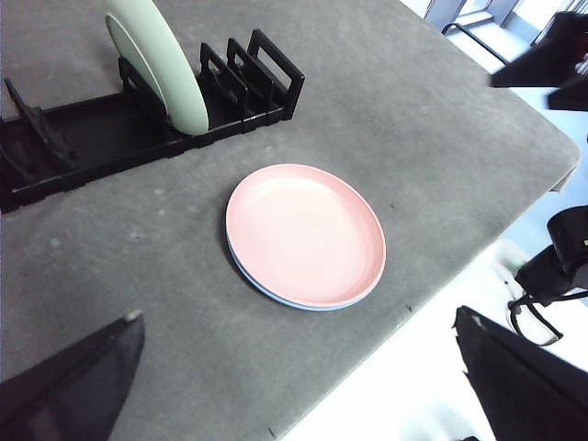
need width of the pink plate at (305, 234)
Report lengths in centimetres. 20 cm.
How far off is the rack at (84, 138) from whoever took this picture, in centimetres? 52 cm.
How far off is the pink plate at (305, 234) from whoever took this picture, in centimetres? 53 cm.
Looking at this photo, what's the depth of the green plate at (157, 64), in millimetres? 417 mm.
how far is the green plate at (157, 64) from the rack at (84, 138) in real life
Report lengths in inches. 7 in.
